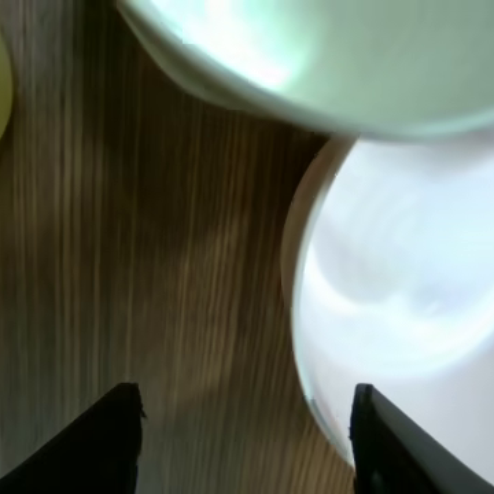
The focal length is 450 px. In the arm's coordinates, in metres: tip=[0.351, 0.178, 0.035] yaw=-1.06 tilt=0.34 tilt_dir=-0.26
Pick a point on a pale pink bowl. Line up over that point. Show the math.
Pale pink bowl: pixel (454, 261)
Going straight down, the gripper lands at: (209, 324)
Offset right in the picture ≈ 0.083 m
Offset up in the picture ≈ 0.018 m
Picture right, in the arm's axes = (cos(yaw), sin(yaw)) = (cos(-1.06), sin(-1.06)) = (0.489, -0.872)
Picture up, in the arm's axes = (-sin(yaw), cos(yaw)) = (0.872, 0.489)
Move = offset right * picture right + offset up * picture up = 0.083 * (0.489, -0.872) + 0.018 * (0.872, 0.489) = (0.056, -0.064) m
New position = tip + move = (0.351, 0.178) + (0.056, -0.064) = (0.407, 0.114) m
Length of the move = sqrt(0.056^2 + (-0.064)^2) = 0.085 m
Lined up already (within 0.02 m)? 0.085 >= 0.02, so no
